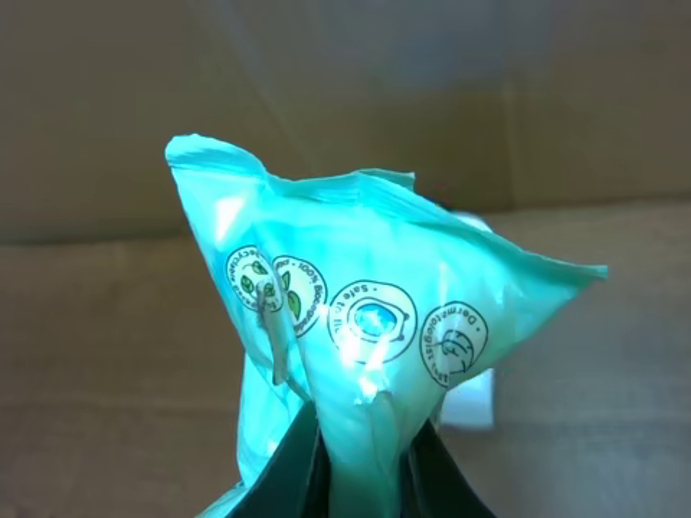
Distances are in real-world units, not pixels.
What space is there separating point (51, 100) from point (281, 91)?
172 millimetres

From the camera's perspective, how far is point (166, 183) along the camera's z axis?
416mm

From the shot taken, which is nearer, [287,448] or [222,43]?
[287,448]

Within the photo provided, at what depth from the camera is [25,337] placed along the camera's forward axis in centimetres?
49.7

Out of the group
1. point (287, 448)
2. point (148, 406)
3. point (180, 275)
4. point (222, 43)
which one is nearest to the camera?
point (287, 448)

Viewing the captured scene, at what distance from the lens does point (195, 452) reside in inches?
14.69

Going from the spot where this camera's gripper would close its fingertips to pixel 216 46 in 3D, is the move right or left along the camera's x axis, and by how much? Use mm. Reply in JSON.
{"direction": "left", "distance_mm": 80}

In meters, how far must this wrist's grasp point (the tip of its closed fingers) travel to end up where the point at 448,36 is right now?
0.22

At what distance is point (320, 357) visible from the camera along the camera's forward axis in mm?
82

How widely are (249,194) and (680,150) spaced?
0.30 m

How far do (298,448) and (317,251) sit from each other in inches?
1.39

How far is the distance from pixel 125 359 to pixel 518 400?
344 millimetres

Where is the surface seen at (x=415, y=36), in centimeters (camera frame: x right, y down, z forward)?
(3.8, -12.2, 25.3)

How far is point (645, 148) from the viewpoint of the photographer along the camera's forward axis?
29.0cm

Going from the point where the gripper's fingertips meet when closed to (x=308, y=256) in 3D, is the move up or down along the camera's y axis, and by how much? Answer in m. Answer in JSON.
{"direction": "up", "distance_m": 0.035}

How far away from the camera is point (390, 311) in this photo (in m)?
0.08

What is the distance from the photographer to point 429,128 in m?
0.31

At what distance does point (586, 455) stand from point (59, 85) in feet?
1.39

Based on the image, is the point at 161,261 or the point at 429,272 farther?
the point at 161,261

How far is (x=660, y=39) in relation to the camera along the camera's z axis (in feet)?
0.72

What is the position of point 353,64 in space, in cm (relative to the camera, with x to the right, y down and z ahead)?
(0.5, -11.6, 27.7)

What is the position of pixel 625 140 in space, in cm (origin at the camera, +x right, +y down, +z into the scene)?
(17.7, -7.5, 28.7)

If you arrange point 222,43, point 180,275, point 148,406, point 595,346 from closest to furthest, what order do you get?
point 222,43
point 595,346
point 148,406
point 180,275

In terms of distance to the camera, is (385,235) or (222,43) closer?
(385,235)

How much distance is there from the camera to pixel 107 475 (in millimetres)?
390

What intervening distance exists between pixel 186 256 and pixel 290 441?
422 mm

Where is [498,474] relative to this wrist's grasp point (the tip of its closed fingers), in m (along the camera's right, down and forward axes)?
(0.095, 0.103, 0.200)
